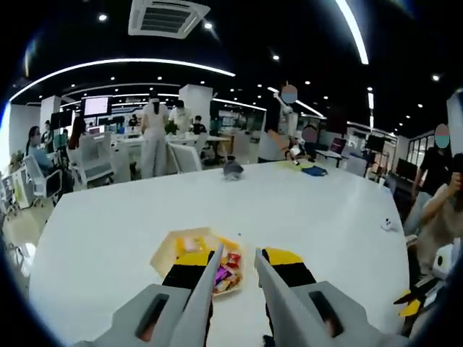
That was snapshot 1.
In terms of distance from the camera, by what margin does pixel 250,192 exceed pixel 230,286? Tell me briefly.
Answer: Something like 471 mm.
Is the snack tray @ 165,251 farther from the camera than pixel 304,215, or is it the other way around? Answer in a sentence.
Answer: It's pixel 304,215.
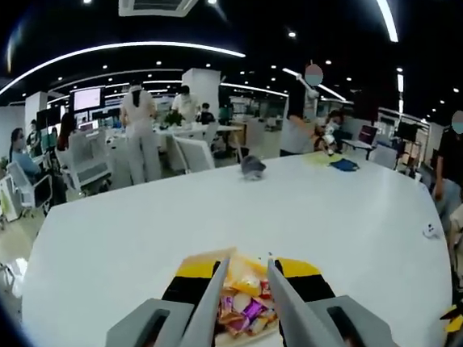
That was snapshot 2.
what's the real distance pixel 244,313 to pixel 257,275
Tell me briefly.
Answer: Just about 88 mm.
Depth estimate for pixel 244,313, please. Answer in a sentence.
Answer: The depth is 201 mm.
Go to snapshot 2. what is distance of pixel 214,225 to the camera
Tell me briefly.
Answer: About 462 mm.
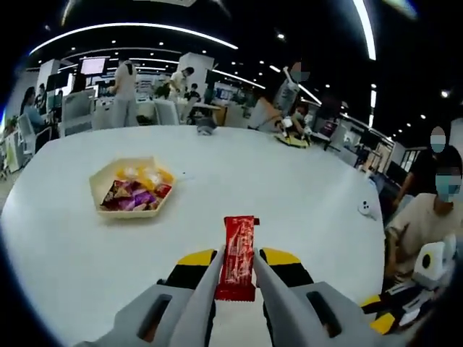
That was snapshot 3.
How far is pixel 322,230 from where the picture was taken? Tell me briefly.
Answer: Close to 326 mm.
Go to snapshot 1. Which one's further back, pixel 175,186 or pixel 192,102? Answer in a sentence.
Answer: It's pixel 192,102.
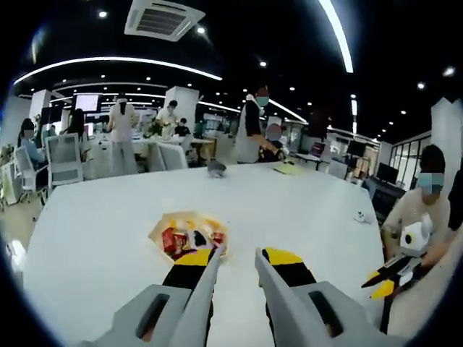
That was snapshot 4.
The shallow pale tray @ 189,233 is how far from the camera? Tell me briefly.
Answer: Somewhere near 348 mm.
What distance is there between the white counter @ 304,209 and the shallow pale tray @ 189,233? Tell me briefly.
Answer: About 522 mm.
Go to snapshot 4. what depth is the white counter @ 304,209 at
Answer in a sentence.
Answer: That's 646 mm.
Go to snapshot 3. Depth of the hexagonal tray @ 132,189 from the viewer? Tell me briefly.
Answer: 255 mm or so.
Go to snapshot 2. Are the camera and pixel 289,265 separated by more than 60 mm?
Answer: Yes
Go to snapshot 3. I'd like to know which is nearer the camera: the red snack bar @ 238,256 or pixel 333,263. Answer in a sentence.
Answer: The red snack bar @ 238,256 is nearer.
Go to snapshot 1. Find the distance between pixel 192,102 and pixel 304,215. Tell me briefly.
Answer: Looks like 5308 mm.
